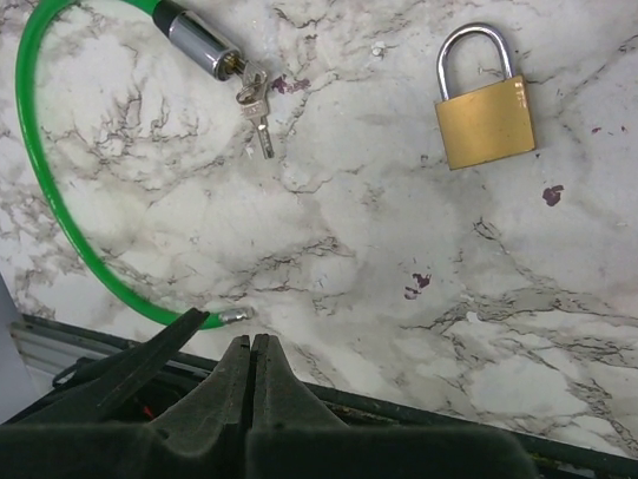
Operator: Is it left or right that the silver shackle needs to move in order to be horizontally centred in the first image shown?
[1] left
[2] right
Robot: 1
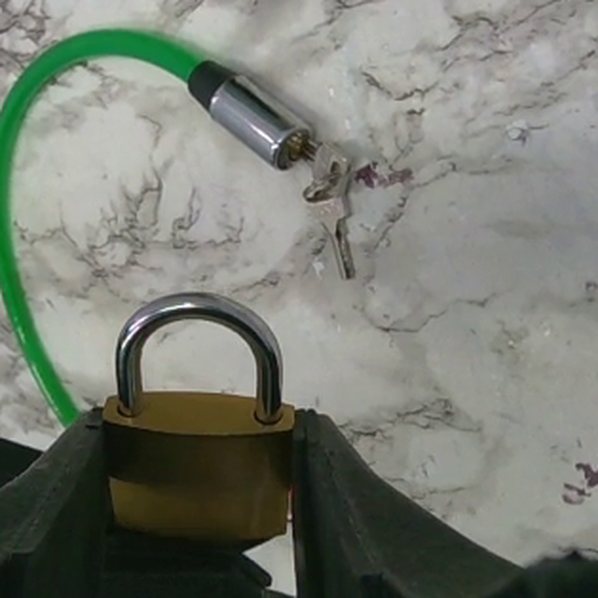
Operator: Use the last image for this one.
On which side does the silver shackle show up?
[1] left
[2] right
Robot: 1
